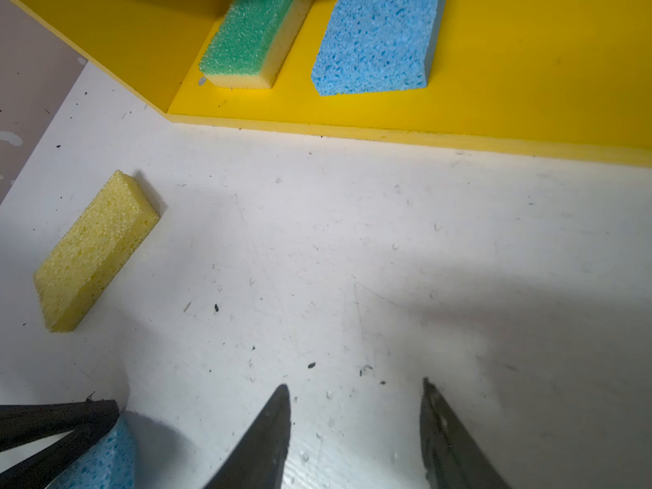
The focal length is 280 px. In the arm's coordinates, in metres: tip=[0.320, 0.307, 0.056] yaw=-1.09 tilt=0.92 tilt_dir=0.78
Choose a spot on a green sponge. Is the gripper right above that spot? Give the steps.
Green sponge: pixel (253, 42)
Going straight down, the gripper lands at: (385, 387)
Error right in the image ≈ -0.083 m
Error up in the image ≈ 0.224 m
Image right, in the arm's axes = (cos(yaw), sin(yaw)) = (cos(-1.09), sin(-1.09)) = (0.462, -0.887)
Image up, in the arm's axes = (-sin(yaw), cos(yaw)) = (0.887, 0.462)
Move = error right × image right + error up × image up = -0.083 × (0.462, -0.887) + 0.224 × (0.887, 0.462) = (0.160, 0.177) m
Target = tip + move = (0.320, 0.307) + (0.160, 0.177) = (0.480, 0.484) m
Length of the move = √(0.160² + 0.177²) = 0.239 m
Lined up (within 0.02 m)? 0.239 ≥ 0.02, so no
